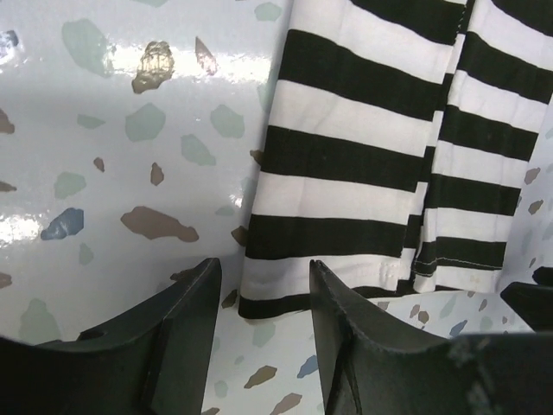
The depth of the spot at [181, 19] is 0.121 m.
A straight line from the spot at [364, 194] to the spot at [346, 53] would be 0.070 m long.
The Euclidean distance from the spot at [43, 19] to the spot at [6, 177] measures 0.052 m.
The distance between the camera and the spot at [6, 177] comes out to 0.110 m.
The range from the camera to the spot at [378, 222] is 0.188 m.
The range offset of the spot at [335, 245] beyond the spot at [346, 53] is 0.025 m.
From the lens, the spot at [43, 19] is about 0.104 m away.
